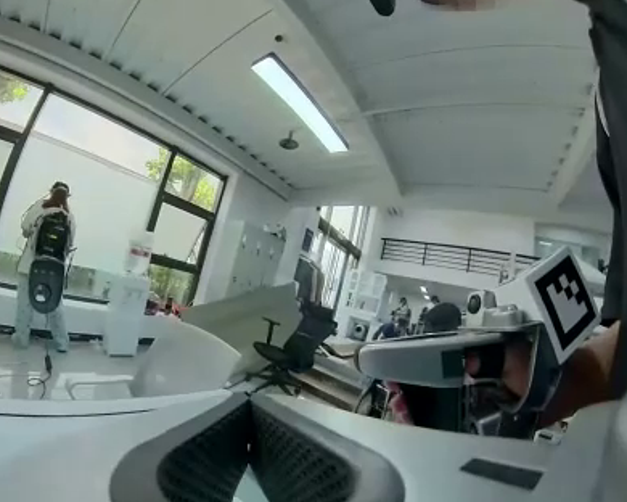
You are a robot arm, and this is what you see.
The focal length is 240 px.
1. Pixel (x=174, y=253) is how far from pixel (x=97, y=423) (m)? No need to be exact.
About 3.13 m.
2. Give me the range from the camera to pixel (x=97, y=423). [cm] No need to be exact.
About 24 cm.
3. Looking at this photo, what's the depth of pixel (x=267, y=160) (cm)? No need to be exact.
About 356 cm.
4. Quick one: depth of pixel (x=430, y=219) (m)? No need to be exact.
About 5.56 m.
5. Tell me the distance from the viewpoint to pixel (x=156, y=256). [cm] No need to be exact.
About 272 cm.
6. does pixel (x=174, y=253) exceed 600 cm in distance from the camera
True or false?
False.
